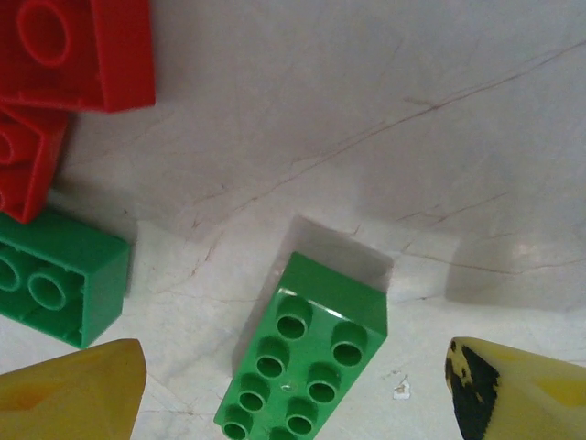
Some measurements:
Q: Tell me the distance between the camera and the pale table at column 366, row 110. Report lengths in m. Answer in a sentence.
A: The pale table at column 366, row 110 lies at roughly 0.09 meters from the camera.
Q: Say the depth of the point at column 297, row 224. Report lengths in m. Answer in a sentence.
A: The distance from the camera to the point at column 297, row 224 is 0.11 meters.
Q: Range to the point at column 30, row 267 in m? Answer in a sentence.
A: Looking through the camera, the point at column 30, row 267 is about 0.11 meters away.
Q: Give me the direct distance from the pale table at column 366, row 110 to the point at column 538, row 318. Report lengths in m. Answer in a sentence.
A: Measured point to point, the pale table at column 366, row 110 and the point at column 538, row 318 are 0.08 meters apart.
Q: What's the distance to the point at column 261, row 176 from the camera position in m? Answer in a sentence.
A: Measured from the camera, the point at column 261, row 176 is 0.10 meters away.
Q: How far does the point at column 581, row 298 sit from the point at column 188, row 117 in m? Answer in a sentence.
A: The actual distance between the point at column 188, row 117 and the point at column 581, row 298 is close to 0.12 meters.
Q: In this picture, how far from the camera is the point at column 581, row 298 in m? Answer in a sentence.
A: The point at column 581, row 298 has a depth from the camera of 0.10 meters.
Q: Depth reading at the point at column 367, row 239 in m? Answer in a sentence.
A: The camera is separated from the point at column 367, row 239 by 0.10 meters.
